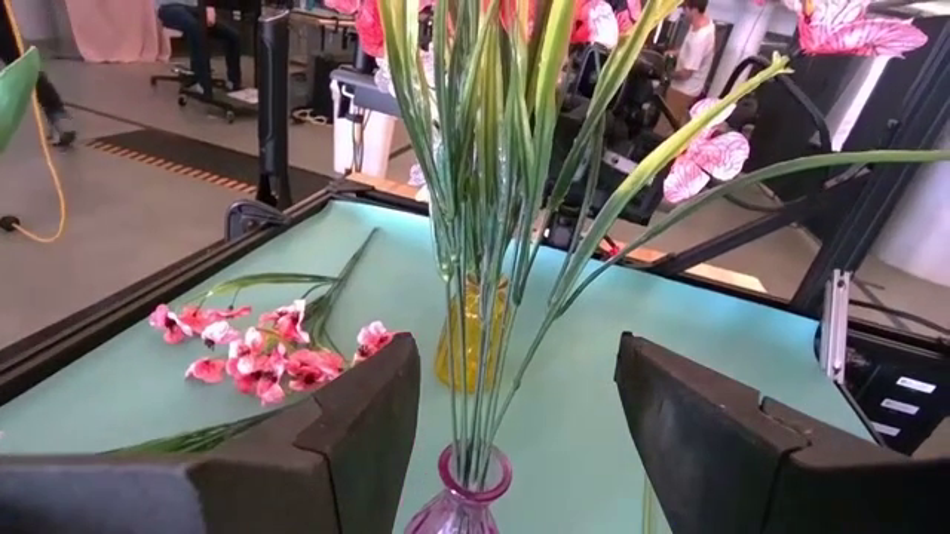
The pink vase lies to the gripper's left.
The remaining forward travel before the fingers are even with the pink vase is 3.4 in.
